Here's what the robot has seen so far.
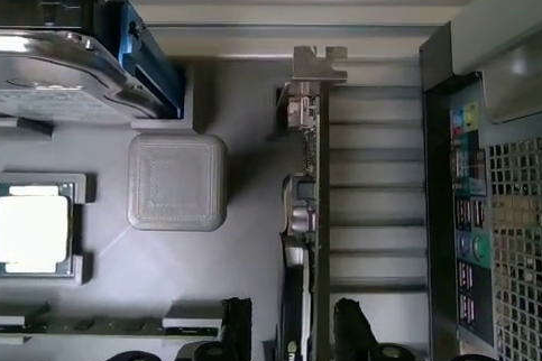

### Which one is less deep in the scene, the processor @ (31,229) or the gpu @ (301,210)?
gpu

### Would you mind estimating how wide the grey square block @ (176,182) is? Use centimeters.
2.9

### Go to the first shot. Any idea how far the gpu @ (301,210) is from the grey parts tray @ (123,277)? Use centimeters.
12.9

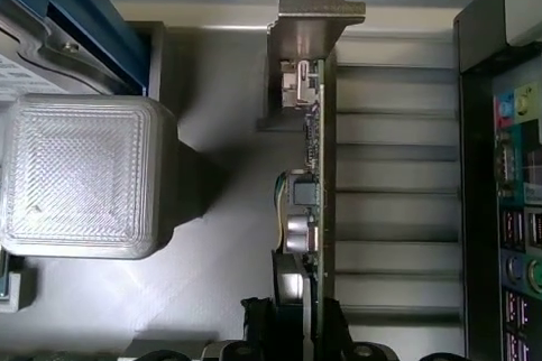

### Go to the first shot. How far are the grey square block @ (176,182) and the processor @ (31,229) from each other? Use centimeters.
16.5

